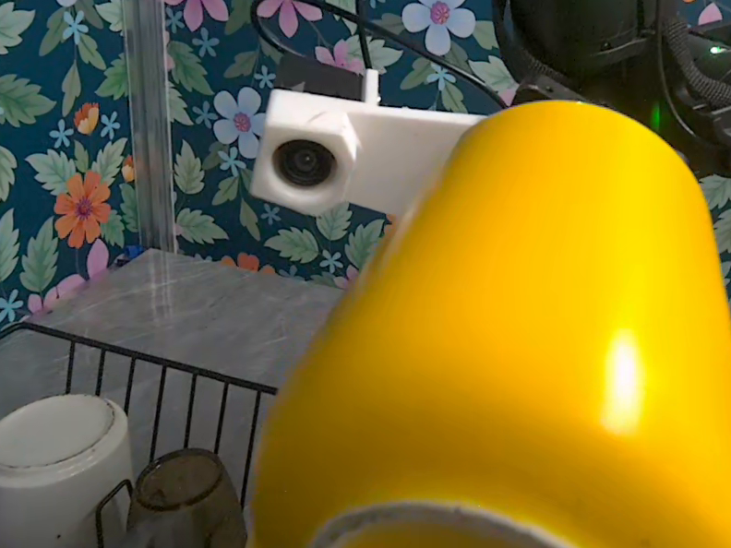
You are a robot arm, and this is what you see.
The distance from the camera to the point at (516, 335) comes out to 8.6 centimeters.
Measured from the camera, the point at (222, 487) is 41.9 centimeters away.
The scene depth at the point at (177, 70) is 86.2 centimeters.
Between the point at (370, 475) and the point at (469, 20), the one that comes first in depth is the point at (370, 475).
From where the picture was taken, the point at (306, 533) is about 9.7 centimeters away.
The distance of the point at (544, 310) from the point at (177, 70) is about 85.7 centimeters.
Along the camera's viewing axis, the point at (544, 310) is 8.9 centimeters out.
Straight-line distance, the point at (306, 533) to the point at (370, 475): 1.5 centimeters.
